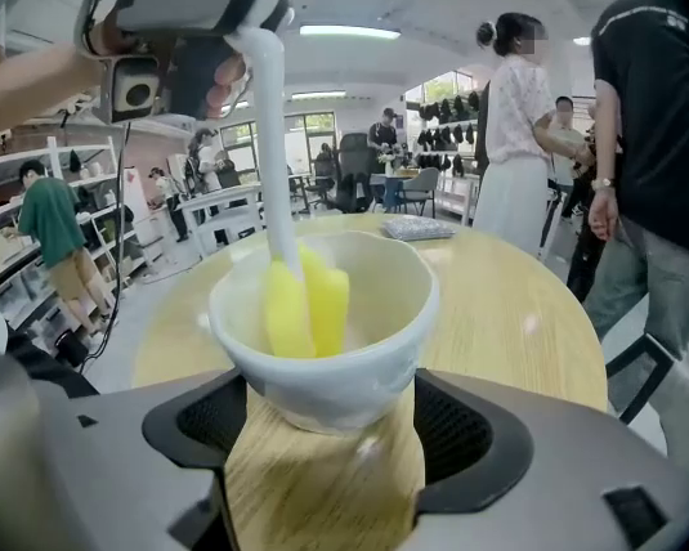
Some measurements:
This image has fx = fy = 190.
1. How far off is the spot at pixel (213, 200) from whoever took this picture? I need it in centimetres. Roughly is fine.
approx. 115 cm
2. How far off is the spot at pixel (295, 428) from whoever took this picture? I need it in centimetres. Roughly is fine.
approx. 10 cm
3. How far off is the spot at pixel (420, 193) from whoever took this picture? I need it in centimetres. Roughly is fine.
approx. 232 cm
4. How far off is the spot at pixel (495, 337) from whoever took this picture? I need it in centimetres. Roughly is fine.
approx. 15 cm
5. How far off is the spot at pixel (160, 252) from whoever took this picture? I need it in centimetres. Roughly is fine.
approx. 247 cm
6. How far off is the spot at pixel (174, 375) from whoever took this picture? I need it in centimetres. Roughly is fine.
approx. 13 cm
